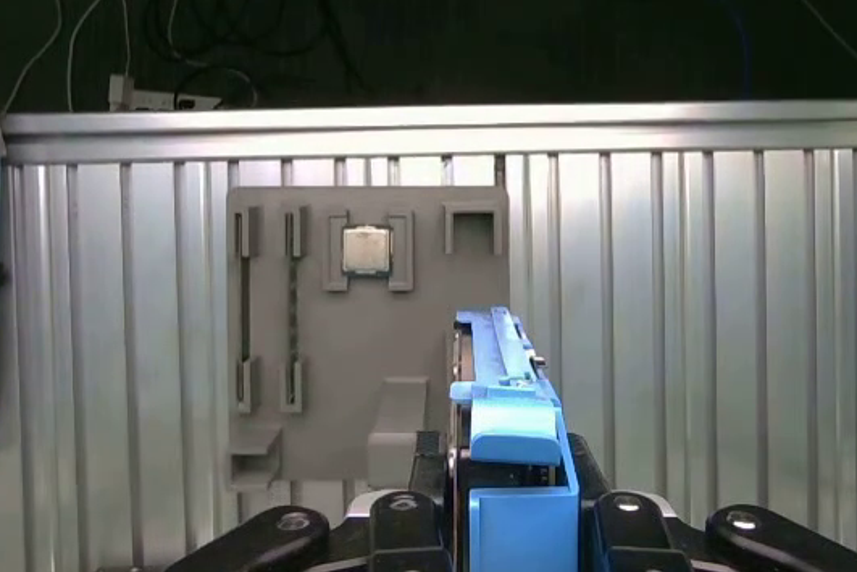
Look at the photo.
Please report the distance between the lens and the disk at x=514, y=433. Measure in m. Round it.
Estimated at 0.13m.

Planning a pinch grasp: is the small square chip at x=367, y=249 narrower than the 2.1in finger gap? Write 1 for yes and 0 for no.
1

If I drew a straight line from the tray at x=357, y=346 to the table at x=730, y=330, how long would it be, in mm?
About 281mm.

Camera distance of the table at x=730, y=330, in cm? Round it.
Maybe 49cm.

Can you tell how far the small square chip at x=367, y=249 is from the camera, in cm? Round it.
It's roughly 46cm from the lens.

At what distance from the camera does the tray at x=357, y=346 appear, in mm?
Roughly 467mm from the viewpoint.

